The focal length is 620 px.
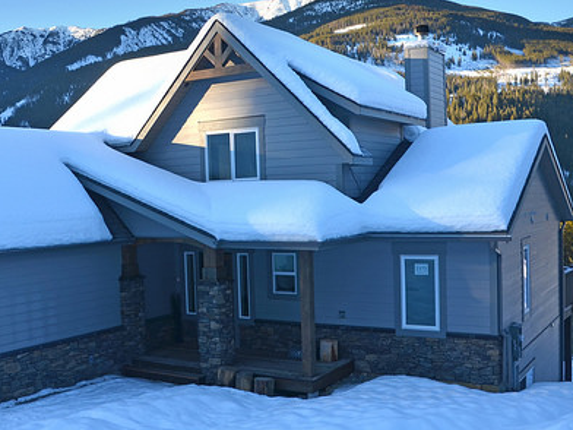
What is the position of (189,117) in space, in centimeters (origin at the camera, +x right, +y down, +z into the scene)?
(-237, -237, 1479)

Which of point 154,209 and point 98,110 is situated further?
point 98,110

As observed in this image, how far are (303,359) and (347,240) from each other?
2.38m

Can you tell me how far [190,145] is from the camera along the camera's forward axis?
48.7 ft

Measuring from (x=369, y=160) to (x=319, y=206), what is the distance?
2.09 meters

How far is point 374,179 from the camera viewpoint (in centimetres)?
1428

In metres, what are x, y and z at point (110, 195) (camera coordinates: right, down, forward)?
(-3.71, -0.41, 12.70)

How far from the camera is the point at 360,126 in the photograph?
1391 centimetres

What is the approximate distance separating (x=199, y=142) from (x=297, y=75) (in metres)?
2.92

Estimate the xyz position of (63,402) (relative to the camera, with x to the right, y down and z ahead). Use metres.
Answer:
(-4.05, 3.41, 11.02)

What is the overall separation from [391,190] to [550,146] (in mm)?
4629

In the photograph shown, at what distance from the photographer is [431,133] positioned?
15.7 meters

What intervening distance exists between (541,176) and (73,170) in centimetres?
1112

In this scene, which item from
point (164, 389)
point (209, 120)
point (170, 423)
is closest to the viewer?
point (170, 423)

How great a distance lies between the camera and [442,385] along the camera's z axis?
11.6 metres

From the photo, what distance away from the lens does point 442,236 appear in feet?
38.4

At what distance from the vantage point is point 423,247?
40.5ft

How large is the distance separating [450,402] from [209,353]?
4668 millimetres

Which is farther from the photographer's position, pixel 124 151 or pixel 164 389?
pixel 124 151

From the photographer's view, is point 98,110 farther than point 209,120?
Yes

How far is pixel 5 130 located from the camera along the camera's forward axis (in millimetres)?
13697

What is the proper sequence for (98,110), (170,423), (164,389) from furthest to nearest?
(98,110) > (164,389) > (170,423)

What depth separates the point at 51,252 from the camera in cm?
1189
